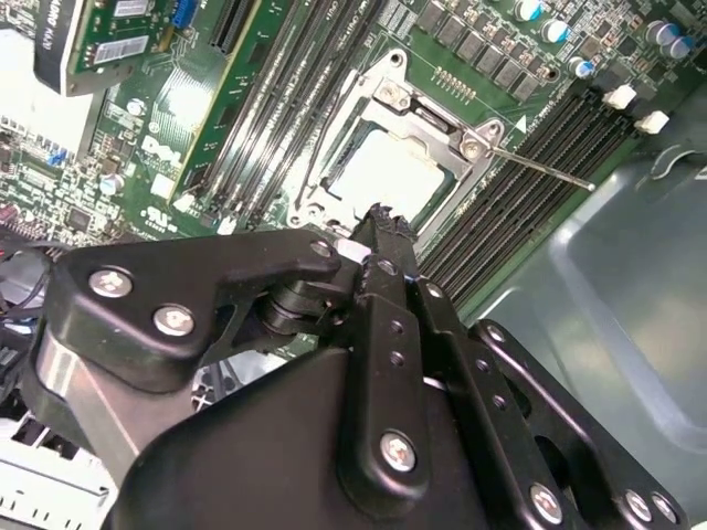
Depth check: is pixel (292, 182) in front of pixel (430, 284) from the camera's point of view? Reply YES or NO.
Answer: NO
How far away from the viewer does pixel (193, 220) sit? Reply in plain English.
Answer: Around 0.239 meters.
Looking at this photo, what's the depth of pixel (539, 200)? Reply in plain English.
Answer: About 0.221 meters from the camera.
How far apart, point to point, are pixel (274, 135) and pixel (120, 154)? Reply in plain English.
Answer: ~0.081 meters
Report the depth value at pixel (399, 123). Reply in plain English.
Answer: 0.199 meters.
